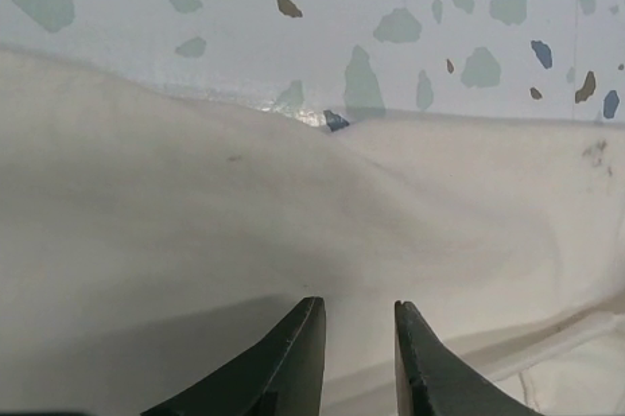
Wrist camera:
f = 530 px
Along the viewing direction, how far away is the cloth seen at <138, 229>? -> 13.3 centimeters
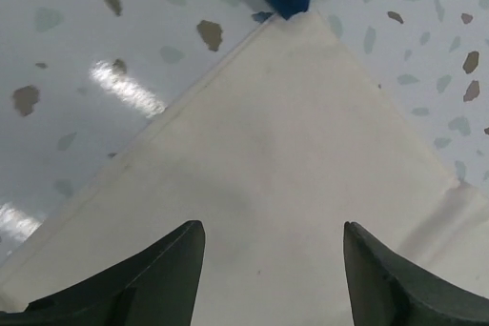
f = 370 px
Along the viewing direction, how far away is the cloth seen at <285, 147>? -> 24.7 centimeters
